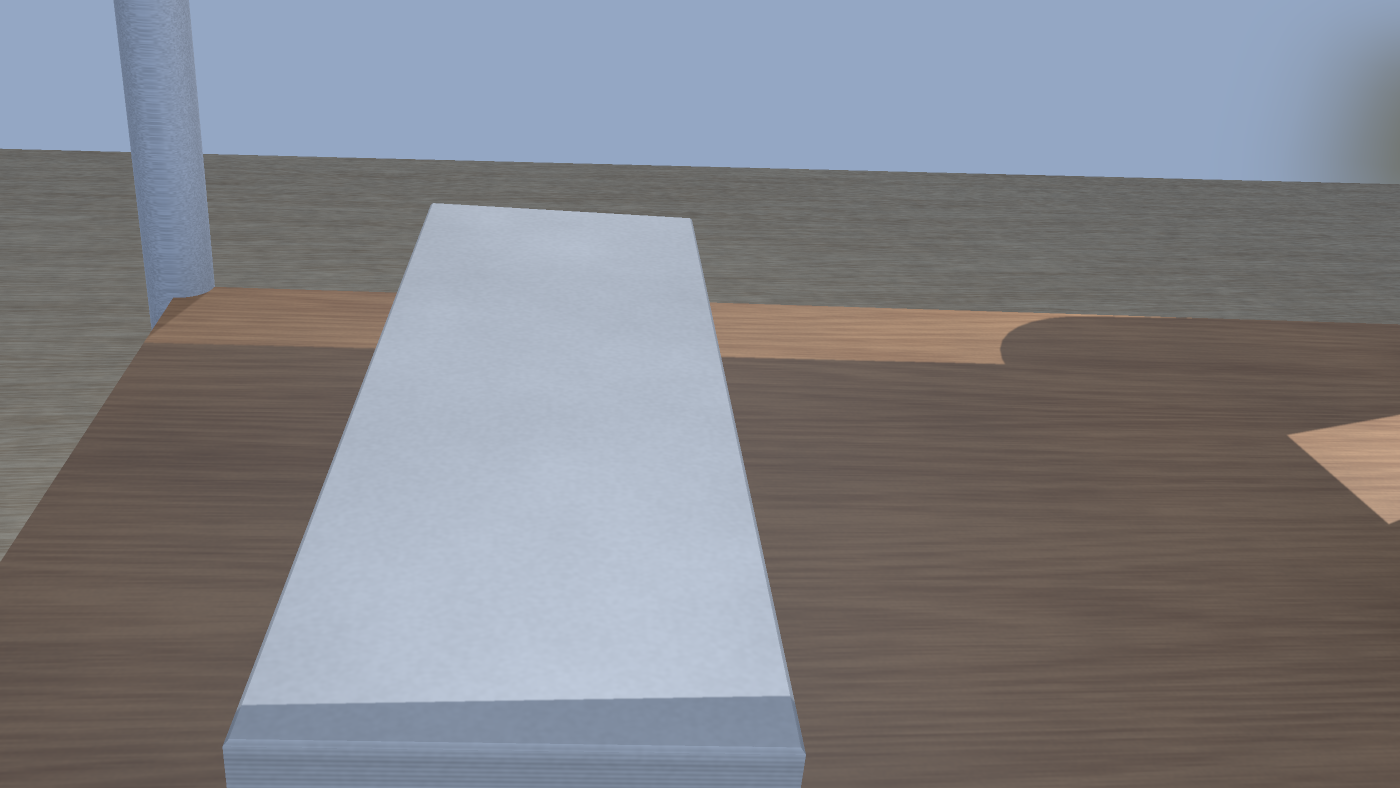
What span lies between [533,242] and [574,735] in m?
0.118

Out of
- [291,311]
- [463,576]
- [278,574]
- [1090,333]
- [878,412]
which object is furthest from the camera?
[1090,333]

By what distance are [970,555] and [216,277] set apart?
3.540m

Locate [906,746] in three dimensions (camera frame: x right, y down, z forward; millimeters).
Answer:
(29, 49, 175)

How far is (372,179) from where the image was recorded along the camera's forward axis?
14.351 feet

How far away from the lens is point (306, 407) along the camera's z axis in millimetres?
250

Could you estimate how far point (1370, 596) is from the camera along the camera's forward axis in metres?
0.221

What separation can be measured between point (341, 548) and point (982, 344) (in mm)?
217

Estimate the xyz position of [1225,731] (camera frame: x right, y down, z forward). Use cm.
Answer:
(7.7, 5.0, 18.4)

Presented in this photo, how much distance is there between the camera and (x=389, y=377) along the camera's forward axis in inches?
6.14

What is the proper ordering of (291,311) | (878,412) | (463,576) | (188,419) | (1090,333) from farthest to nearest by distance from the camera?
(1090,333)
(291,311)
(878,412)
(188,419)
(463,576)

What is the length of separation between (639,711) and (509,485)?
0.038 meters

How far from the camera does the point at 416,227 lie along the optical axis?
3.968 meters

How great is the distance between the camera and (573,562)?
12.3 cm

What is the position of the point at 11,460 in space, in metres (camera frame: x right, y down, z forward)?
(-1.385, 0.134, 2.517)

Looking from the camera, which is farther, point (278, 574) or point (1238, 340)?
point (1238, 340)

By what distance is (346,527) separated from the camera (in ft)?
0.411

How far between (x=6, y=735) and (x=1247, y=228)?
5.125 meters

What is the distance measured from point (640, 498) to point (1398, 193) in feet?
20.268

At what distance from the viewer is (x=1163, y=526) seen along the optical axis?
9.31 inches

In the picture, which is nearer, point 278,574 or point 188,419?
point 278,574

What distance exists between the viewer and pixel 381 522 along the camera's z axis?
12.7 centimetres
